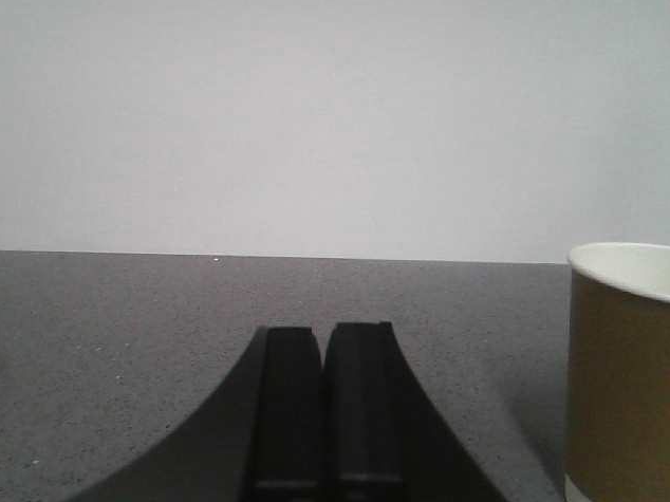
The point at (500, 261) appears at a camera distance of 69.0 centimetres.
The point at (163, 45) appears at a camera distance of 62.2 centimetres.
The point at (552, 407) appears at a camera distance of 37.3 centimetres.
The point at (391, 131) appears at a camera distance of 65.0 centimetres.
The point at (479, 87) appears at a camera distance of 63.5 centimetres.
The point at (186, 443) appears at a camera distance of 7.3 centimetres.
